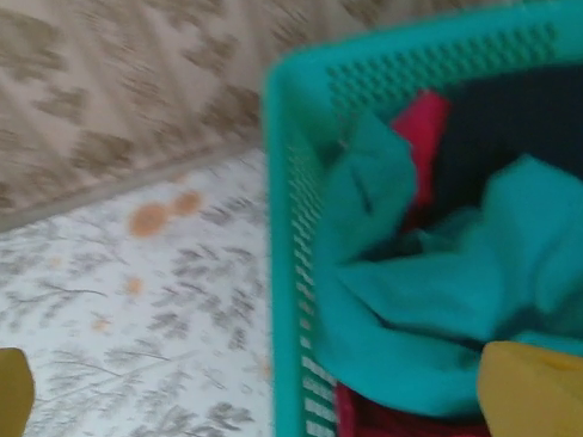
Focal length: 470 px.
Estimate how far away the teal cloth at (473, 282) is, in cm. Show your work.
Actual size ~ 12.3 cm
Opposite edges: (439, 416), (503, 170)
Apparent size = sqrt((503 - 439)**2 + (416 - 170)**2) = 254 px
Distance = focal length * actual size / apparent size = 470 * 12.3 / 254 = 22.8 cm
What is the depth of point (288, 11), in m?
0.389
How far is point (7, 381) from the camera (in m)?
0.085
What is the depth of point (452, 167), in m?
0.265
